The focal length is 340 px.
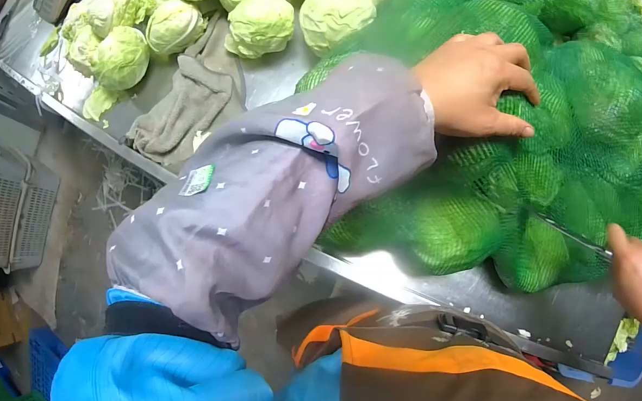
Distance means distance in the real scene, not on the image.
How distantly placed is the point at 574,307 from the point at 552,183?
0.856 feet

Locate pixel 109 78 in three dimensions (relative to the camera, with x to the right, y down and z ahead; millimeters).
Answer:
(-412, -226, 505)

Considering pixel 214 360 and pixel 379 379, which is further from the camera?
pixel 379 379

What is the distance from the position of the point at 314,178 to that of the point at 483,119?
13.6cm

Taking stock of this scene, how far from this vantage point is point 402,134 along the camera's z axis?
183 mm

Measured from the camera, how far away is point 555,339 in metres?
0.448

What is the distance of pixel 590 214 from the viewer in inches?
14.55

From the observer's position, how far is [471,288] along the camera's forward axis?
473 mm

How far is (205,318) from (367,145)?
0.124 m

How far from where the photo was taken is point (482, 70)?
0.696ft

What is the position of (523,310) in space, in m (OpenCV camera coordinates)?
(0.330, 0.184, 0.460)

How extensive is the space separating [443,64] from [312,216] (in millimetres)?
151

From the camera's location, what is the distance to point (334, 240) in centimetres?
42.2

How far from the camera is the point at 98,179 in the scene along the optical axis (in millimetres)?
1423

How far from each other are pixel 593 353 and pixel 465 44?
61.2 centimetres

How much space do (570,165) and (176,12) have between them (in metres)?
0.698

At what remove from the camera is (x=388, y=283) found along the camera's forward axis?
476 mm

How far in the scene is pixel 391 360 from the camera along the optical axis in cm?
21.6

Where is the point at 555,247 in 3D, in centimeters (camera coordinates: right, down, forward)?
(31.5, 6.2, 36.9)
